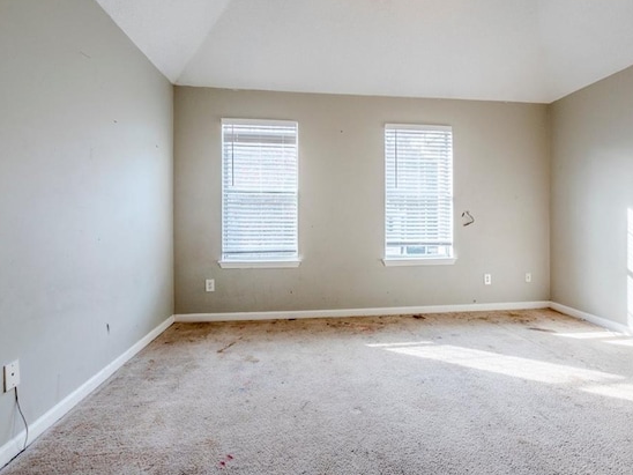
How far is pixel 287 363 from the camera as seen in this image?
247cm

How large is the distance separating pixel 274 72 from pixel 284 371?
9.18 ft

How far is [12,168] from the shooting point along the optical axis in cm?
153

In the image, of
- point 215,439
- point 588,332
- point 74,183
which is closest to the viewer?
point 215,439

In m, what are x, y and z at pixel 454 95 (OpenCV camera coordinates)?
(1.57, -1.61, 3.60)

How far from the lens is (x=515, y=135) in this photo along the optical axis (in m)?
3.72

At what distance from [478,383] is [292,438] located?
4.20 feet

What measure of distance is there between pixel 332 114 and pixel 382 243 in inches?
60.0

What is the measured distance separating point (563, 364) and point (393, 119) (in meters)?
2.78

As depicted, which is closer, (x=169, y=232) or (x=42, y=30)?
(x=42, y=30)

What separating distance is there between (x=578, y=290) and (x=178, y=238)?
4.36 metres

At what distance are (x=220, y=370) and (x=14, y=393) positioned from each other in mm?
1092

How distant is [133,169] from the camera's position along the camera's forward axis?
2646 mm

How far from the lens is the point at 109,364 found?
2.31m

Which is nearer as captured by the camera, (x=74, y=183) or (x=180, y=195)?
(x=74, y=183)

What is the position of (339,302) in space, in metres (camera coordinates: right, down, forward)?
(0.26, 0.72, 3.62)

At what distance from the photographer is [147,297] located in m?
2.91

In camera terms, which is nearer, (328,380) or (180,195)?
(328,380)

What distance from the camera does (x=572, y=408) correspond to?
176 centimetres

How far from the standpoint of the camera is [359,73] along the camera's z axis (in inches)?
130

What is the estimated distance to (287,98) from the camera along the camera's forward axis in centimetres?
352

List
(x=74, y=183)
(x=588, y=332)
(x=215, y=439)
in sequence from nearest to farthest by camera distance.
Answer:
1. (x=215, y=439)
2. (x=74, y=183)
3. (x=588, y=332)

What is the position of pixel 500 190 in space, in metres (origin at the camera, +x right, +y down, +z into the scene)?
(2.18, -0.56, 3.72)
